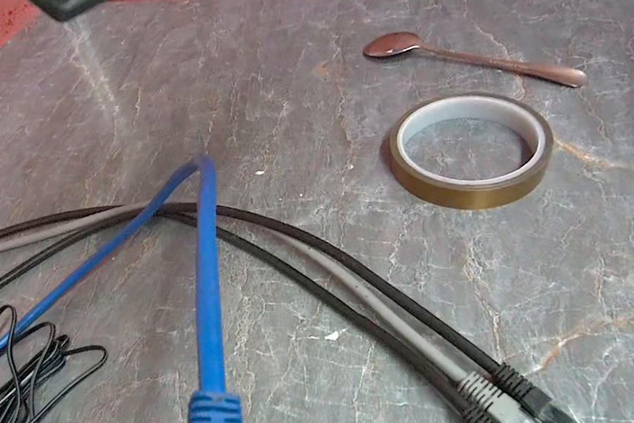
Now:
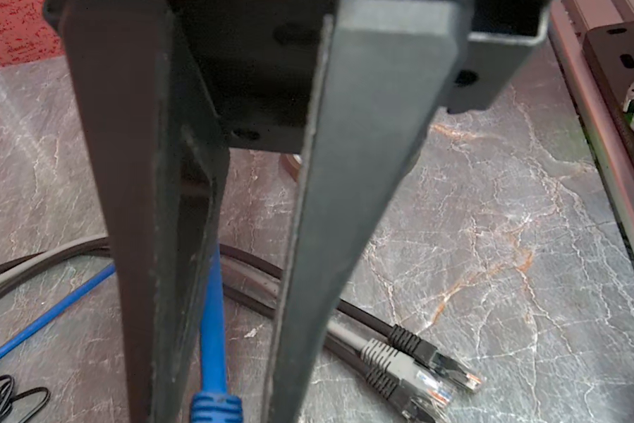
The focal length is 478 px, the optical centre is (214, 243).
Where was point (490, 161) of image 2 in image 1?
[628, 197]
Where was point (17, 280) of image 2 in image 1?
[90, 229]
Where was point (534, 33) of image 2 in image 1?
moved
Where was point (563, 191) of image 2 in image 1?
out of view
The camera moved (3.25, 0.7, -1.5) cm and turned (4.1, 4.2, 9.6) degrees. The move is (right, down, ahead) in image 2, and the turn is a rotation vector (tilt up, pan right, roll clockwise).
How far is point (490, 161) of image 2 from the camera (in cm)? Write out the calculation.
Match in image 1: (628, 197)
Lens distortion: small
Without the rotation = (628, 197) rotated by (-4.1, -4.2, -9.6) degrees = (558, 172)
Shift in x = 558 - 490 = 68 px
Pixels from centre = 558 - 214 = 344 px
Depth = (focal length * move right - pixels from centre * move ahead) / shift = (478 * 3.25 - 344 * (-1.5)) / 68 = (1553.5 - (-516)) / 68 = 2069.5 / 68 = 30.4 cm
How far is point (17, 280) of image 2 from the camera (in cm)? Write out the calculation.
Match in image 1: (90, 229)
Lens distortion: small
Without the rotation = (90, 229) rotated by (-4.1, -4.2, -9.6) degrees = (54, 288)
Shift in x = 54 - 17 = 37 px
Pixels from centre = 54 - 214 = -160 px
Depth = (focal length * move right - pixels from centre * move ahead) / shift = (478 * 3.25 - (-160) * (-1.5)) / 37 = (1553.5 - 240) / 37 = 1313.5 / 37 = 35.5 cm
